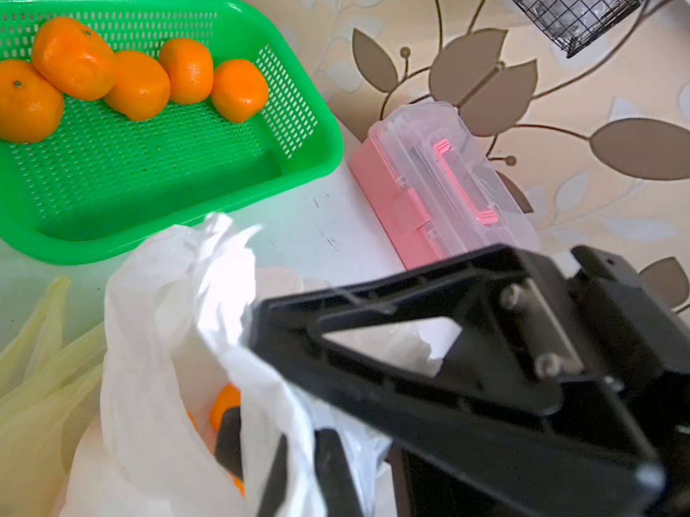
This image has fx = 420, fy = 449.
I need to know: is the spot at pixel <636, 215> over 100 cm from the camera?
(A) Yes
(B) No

(B)

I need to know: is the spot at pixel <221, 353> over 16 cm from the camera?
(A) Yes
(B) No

(B)

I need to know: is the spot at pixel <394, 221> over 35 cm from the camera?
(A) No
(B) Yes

(B)

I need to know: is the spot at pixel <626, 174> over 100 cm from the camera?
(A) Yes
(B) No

(B)

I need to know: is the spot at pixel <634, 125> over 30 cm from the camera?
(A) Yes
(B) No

(A)

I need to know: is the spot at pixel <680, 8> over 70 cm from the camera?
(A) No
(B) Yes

(A)

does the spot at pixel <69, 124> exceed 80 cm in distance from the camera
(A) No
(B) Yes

(A)

